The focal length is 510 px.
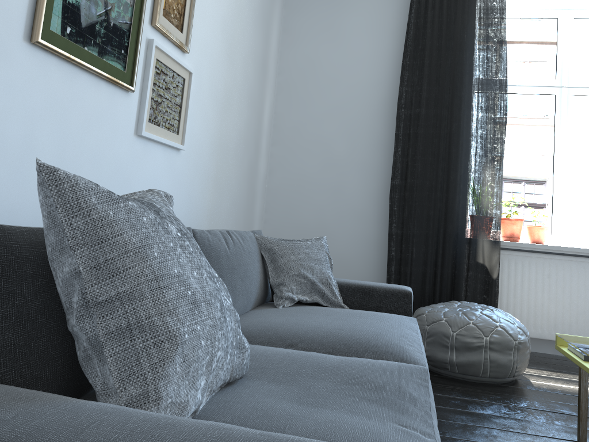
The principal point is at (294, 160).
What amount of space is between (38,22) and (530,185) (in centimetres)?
384

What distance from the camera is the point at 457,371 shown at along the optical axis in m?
2.74

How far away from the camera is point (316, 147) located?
13.3 feet

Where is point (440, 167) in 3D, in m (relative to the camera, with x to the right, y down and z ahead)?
(1.07, 0.05, 3.70)

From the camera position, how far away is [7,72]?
137 centimetres

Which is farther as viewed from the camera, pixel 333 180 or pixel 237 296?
pixel 333 180

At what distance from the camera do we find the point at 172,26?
228 cm

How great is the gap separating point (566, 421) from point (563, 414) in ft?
0.36

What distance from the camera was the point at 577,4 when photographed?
4.19 meters

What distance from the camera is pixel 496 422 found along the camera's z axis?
217 cm

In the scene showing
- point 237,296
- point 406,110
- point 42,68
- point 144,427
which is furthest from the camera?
point 406,110

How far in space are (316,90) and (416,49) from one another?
0.84 meters

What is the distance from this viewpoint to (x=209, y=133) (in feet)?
9.26

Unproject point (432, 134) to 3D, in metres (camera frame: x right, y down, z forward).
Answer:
(1.02, -0.19, 3.75)

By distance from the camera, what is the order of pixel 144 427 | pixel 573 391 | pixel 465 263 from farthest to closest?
pixel 465 263, pixel 573 391, pixel 144 427

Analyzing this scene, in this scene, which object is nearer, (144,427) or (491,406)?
(144,427)

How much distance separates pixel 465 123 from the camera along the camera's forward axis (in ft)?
12.1

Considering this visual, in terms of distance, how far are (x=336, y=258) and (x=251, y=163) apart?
1.00 meters

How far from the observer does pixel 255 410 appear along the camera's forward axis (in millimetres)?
1026

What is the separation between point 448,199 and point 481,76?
0.94m

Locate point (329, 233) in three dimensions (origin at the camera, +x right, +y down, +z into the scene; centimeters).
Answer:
(27, 57, 394)

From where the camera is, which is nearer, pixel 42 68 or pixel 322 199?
pixel 42 68

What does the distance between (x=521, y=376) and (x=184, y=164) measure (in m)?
2.28
